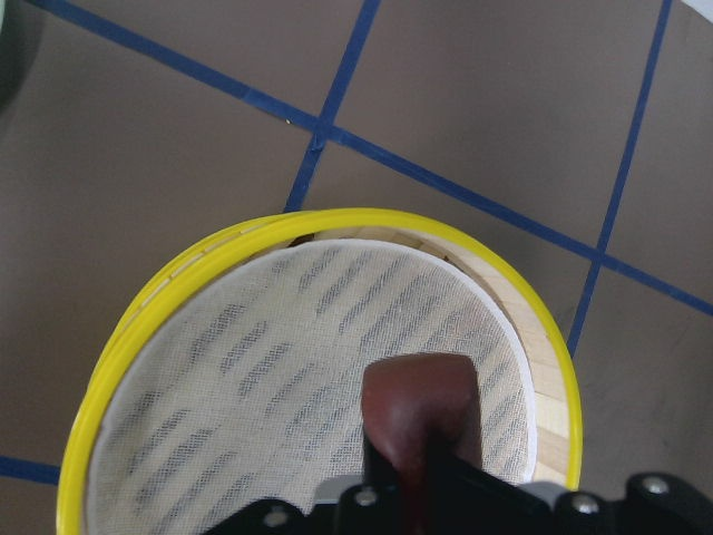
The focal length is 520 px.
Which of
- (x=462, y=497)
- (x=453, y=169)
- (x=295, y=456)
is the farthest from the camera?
(x=453, y=169)

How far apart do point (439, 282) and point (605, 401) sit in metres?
0.246

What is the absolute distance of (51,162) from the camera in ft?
0.906

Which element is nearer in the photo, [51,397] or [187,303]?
[187,303]

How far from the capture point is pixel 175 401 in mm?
217

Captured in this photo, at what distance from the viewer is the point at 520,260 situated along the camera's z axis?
0.385 metres

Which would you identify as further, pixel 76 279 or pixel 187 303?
pixel 76 279

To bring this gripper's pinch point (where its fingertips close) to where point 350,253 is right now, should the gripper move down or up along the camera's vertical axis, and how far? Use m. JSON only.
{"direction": "up", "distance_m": 0.064}

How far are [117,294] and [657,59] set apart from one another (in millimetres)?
453

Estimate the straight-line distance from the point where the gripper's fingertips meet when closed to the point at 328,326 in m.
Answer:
0.091

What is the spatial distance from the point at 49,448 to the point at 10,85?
19.5 centimetres

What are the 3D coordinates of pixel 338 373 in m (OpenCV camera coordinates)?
(-0.011, 0.051, 0.244)

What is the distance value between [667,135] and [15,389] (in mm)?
506

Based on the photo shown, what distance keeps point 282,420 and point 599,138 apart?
0.334 meters

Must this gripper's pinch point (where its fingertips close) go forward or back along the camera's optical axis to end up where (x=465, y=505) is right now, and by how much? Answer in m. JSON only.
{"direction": "back", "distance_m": 0.050}

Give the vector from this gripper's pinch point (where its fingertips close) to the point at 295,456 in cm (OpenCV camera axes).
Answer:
(-4.2, 2.9, 7.7)

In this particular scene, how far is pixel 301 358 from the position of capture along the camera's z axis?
23.8cm

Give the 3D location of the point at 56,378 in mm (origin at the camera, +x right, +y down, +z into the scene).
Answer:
(-166, 61, 279)

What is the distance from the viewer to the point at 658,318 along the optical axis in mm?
437

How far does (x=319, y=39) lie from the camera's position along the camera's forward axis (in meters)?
0.327

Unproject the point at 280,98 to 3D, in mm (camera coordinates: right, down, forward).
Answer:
(-50, -104, 319)

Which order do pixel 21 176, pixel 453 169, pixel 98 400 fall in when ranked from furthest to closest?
pixel 453 169 → pixel 21 176 → pixel 98 400

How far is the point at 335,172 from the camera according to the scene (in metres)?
0.333

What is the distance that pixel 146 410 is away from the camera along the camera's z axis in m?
0.209

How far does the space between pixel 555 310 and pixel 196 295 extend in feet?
0.953

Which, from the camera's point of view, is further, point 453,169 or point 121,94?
point 453,169

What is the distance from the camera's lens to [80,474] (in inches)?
7.17
